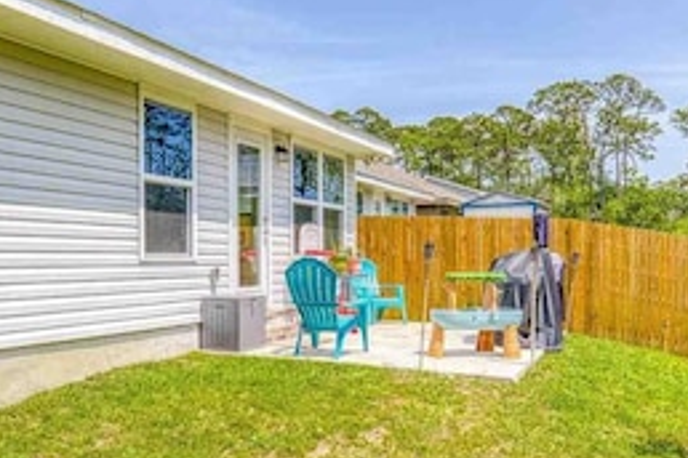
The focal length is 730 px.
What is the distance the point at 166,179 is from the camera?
7111 millimetres

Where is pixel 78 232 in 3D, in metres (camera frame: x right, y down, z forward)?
(-2.28, 0.04, 5.99)

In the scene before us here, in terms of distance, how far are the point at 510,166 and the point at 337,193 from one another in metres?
29.1

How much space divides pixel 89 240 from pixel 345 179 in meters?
5.75

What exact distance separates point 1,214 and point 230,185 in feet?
10.5

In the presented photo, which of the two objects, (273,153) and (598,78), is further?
(598,78)

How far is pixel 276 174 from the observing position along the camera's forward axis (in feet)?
30.2

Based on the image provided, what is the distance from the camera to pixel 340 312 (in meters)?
7.10

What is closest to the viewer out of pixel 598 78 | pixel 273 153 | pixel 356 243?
pixel 273 153

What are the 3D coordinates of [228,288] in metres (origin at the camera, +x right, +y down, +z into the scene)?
(-1.33, 0.68, 7.99)

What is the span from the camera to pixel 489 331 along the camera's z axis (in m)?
7.92

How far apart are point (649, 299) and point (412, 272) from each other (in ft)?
11.6

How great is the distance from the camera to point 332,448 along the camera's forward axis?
15.3 feet

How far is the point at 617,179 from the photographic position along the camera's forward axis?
1416 inches

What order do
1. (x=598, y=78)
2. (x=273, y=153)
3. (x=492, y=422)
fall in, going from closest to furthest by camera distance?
1. (x=492, y=422)
2. (x=273, y=153)
3. (x=598, y=78)

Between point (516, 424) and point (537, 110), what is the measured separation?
33.3m

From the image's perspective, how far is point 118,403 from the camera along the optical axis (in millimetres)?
5274

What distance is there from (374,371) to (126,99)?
3354 millimetres

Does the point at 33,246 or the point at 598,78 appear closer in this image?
the point at 33,246

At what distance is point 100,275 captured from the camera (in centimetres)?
621

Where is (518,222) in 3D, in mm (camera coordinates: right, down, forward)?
(2654, -90, 11627)

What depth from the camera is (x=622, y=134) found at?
3563 cm
